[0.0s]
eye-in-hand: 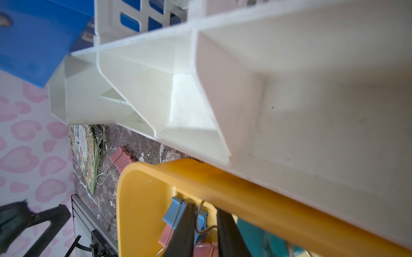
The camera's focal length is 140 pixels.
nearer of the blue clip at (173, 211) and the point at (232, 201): The point at (232, 201).
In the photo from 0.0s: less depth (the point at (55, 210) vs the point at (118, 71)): The point at (118, 71).
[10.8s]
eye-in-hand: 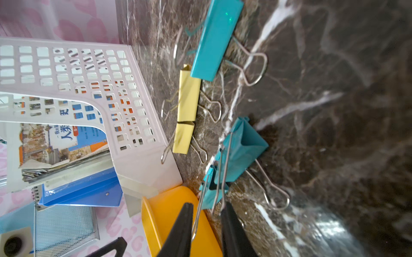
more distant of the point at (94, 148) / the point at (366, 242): The point at (94, 148).
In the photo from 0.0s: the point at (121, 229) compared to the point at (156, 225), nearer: The point at (121, 229).
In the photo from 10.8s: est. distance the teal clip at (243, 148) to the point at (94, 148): 0.341 metres.
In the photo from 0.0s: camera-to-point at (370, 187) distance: 0.086 metres.
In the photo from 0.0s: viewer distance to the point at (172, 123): 0.143 metres.
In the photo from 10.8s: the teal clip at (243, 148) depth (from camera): 0.093 metres.
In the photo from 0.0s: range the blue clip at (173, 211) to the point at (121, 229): 0.053 metres.
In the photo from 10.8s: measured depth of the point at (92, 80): 0.266 metres.
